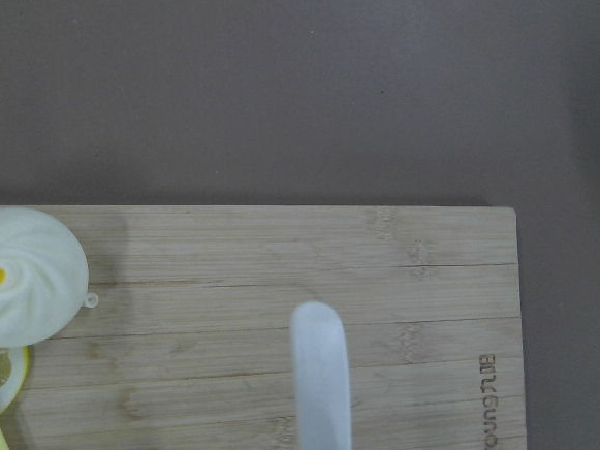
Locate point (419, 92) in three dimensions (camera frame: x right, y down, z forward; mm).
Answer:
(73, -81, 294)

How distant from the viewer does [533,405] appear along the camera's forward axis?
0.294m

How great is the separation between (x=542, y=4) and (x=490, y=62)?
6.0cm

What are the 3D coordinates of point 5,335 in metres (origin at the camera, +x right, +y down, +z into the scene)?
(-0.118, 0.044, 0.189)

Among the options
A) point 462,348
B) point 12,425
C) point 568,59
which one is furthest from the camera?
point 568,59

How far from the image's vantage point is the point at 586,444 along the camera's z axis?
30.1cm

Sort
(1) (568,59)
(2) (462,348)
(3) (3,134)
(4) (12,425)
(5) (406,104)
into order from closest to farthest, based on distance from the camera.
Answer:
(4) (12,425), (3) (3,134), (2) (462,348), (5) (406,104), (1) (568,59)

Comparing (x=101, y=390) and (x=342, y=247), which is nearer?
(x=101, y=390)

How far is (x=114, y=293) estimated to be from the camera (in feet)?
0.751

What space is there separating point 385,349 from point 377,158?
109 millimetres

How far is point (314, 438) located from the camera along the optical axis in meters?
0.144

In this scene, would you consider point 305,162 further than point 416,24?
No

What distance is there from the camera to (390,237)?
0.871 ft

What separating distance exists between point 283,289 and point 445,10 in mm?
202

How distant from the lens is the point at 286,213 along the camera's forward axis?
0.830ft

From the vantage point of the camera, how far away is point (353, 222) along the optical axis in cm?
26.1

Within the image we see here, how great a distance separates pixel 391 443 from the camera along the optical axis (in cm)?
25.5

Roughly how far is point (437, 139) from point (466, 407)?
15.6 cm

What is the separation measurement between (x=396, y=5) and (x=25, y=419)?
0.983 ft

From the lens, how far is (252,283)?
0.245m

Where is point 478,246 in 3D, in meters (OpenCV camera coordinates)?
(0.102, 0.012, 0.278)

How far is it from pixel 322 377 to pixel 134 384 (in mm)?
124

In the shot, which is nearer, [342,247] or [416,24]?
[342,247]
